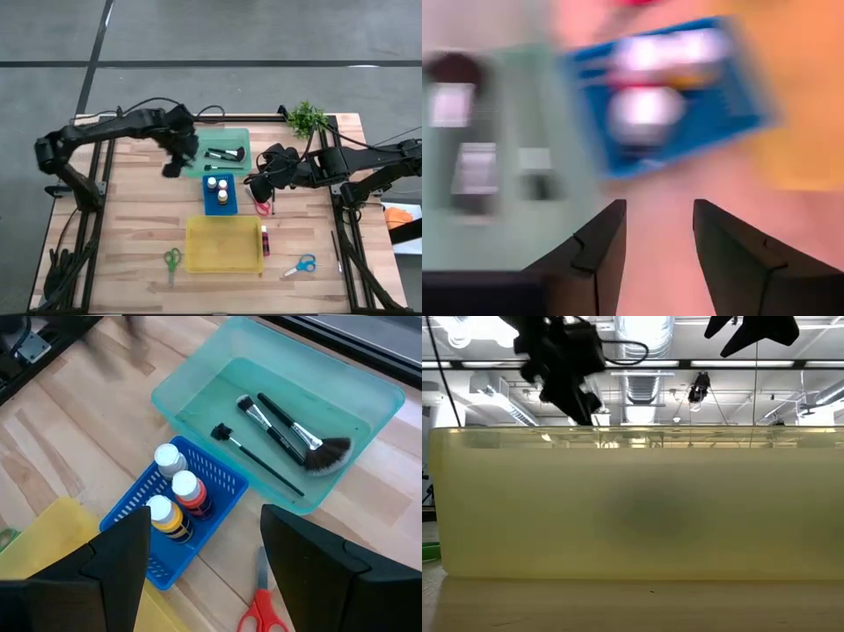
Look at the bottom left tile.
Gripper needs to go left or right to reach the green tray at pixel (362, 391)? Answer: right
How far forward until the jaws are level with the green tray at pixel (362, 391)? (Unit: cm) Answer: 26.6cm
